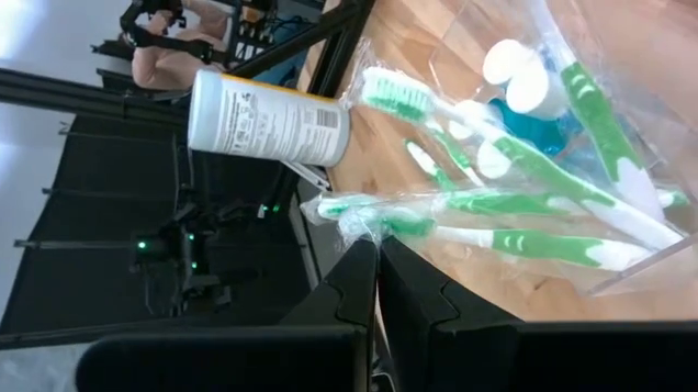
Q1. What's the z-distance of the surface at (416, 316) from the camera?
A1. 0.069 meters

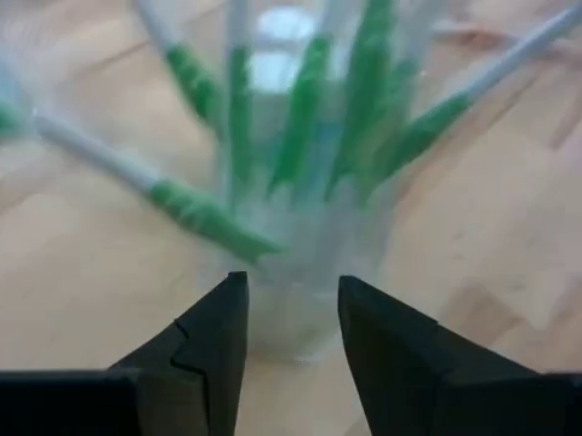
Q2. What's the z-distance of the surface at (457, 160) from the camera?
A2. 0.263 meters

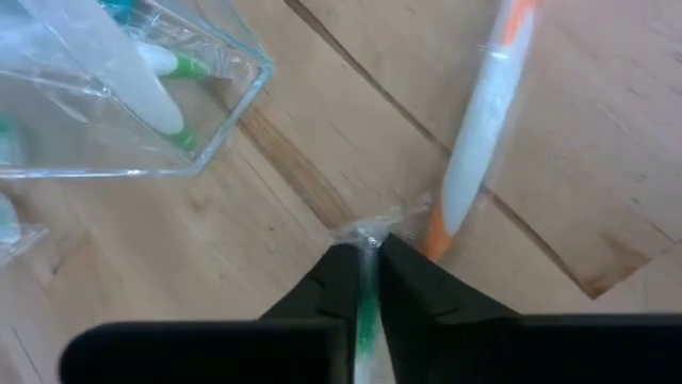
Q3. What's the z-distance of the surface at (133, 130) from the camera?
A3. 0.139 meters

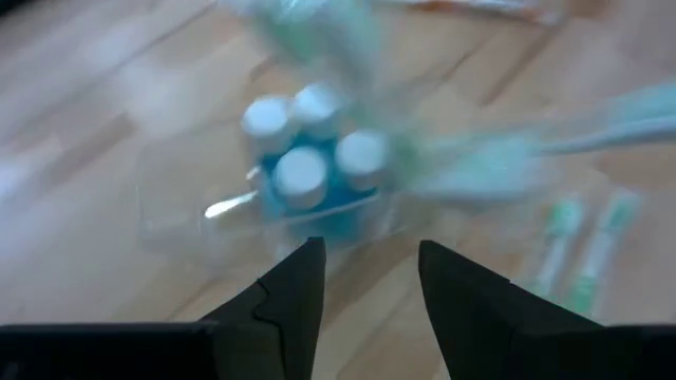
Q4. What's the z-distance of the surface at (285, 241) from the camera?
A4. 0.239 meters

